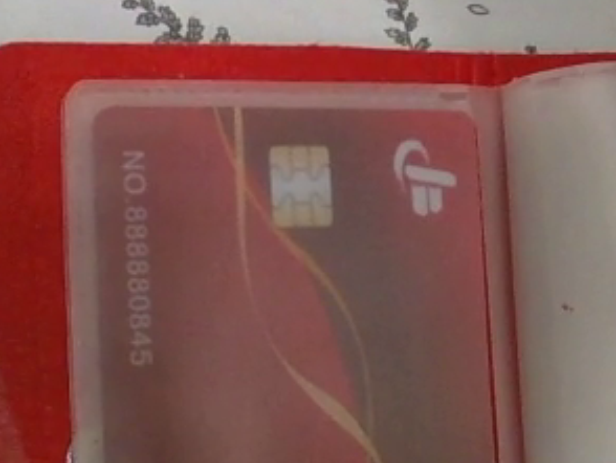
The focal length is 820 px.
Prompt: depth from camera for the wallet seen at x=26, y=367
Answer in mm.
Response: Close to 100mm.

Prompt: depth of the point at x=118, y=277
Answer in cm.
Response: It's 10.2cm away.

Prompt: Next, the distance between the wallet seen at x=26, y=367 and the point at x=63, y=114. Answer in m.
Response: It comes to 0.032m.

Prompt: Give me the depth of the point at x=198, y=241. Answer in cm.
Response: Roughly 10.5cm from the viewpoint.

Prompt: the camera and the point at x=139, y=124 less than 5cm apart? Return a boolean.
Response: false

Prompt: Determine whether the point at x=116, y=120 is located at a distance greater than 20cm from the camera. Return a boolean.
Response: false

